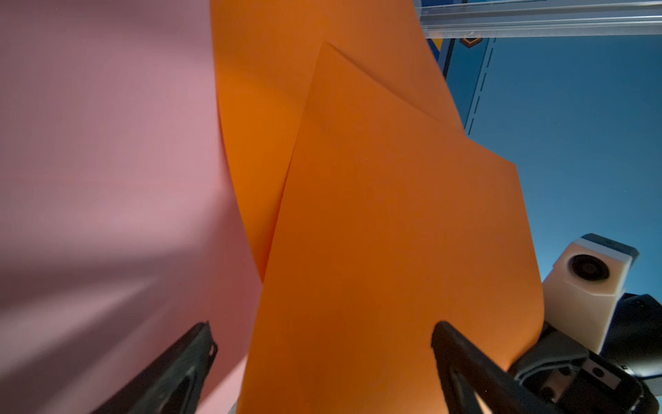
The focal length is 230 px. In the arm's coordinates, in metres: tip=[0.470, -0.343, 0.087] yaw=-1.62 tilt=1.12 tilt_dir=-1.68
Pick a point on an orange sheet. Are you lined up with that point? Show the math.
Orange sheet: at (270, 36)
Going straight down, the gripper lands at: (208, 277)
Offset right in the picture ~ 0.056 m
Offset up in the picture ~ 0.101 m
Picture right, in the arm's axes = (cos(yaw), sin(yaw)) = (cos(-1.62), sin(-1.62)) = (-0.049, -0.999)
Picture up, in the arm's axes = (-sin(yaw), cos(yaw)) = (0.999, -0.049)
Move = offset right * picture right + offset up * picture up = 0.056 * (-0.049, -0.999) + 0.101 * (0.999, -0.049) = (0.098, -0.061) m
Goal = tip + move = (0.470, -0.343) + (0.098, -0.061) = (0.568, -0.404) m
Distance to move = sqrt(0.098**2 + (-0.061)**2) = 0.115 m
Lined up (within 0.02 m)? 0.115 >= 0.02, so no
